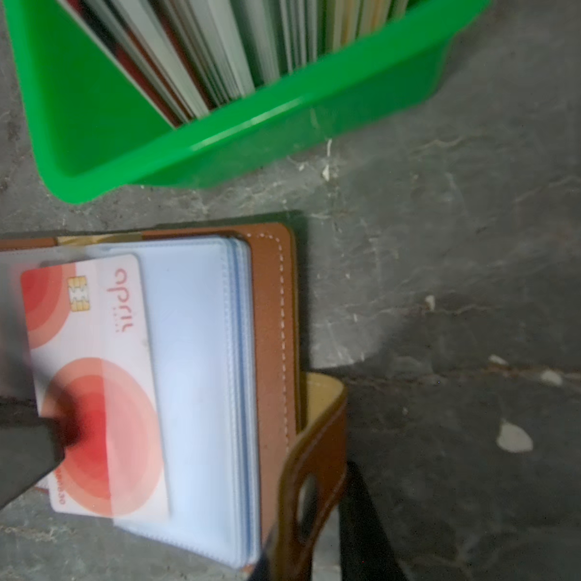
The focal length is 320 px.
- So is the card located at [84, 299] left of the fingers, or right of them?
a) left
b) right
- a
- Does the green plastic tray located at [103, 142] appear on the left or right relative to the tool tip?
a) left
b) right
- a
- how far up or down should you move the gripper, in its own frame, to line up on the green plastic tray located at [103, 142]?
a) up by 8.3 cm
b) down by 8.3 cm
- a
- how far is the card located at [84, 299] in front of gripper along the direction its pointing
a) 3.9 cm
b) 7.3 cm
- a
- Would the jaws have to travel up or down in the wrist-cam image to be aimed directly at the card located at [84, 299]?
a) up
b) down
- a
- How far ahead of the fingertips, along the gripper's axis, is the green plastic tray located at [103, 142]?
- 2.4 cm
